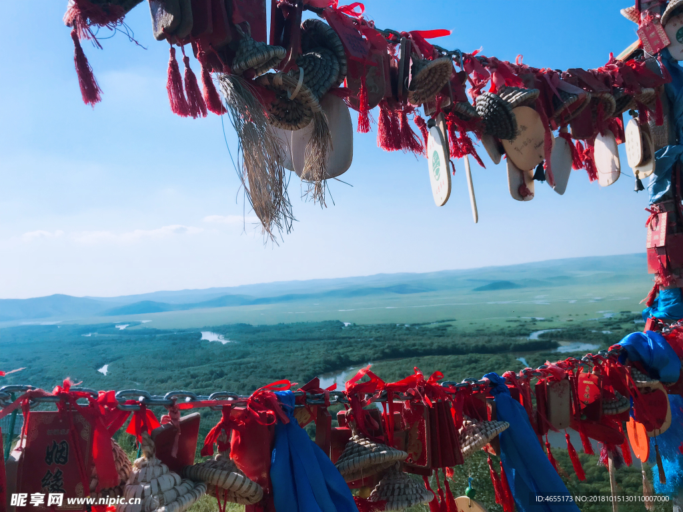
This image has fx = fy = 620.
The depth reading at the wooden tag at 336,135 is 69.8 centimeters.
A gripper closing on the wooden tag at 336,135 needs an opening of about 6.3 centimeters.
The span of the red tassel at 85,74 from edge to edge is 1.4 centimeters.
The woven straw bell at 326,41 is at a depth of 67.4 centimeters.
